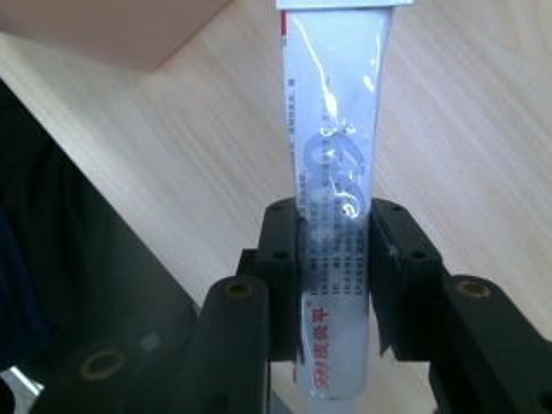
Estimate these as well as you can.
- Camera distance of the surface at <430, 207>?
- Roughly 217 mm.
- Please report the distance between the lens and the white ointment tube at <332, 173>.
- About 90 mm.
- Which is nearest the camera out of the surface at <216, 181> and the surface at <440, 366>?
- The surface at <440, 366> sits closer.
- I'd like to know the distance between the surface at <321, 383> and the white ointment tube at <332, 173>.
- My estimate is 62 mm.
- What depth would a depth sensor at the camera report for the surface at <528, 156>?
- Around 205 mm.
